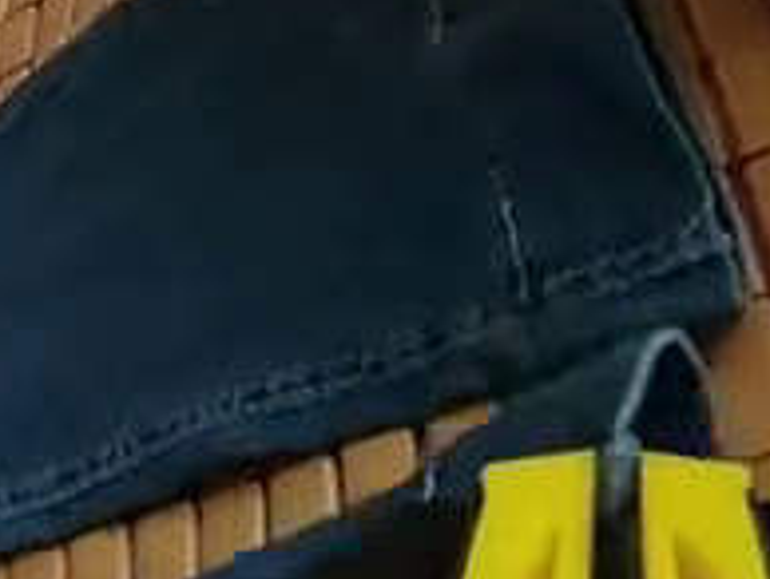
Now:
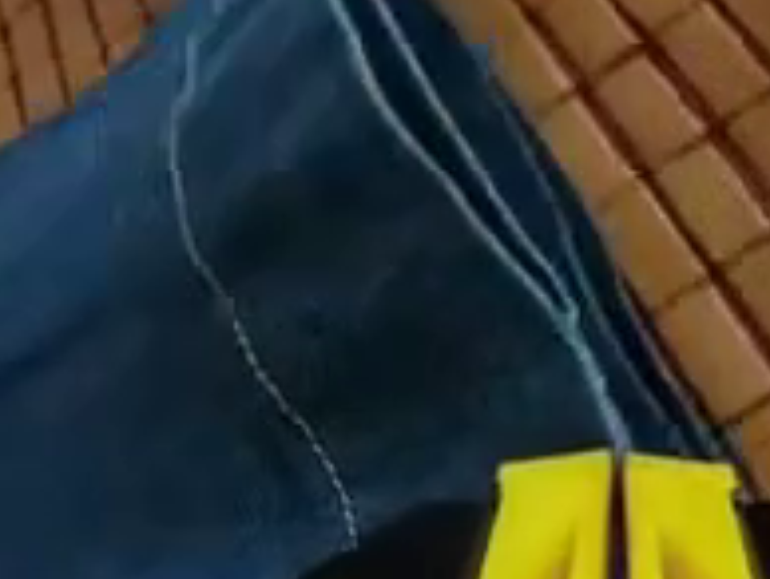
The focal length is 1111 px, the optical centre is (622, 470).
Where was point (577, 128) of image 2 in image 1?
out of view
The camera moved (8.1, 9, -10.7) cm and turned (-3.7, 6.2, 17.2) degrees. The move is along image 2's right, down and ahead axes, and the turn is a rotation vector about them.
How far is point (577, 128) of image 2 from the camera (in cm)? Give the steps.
Same point in image 1: out of view, so can't triangulate
Depth ≈ 32.6 cm
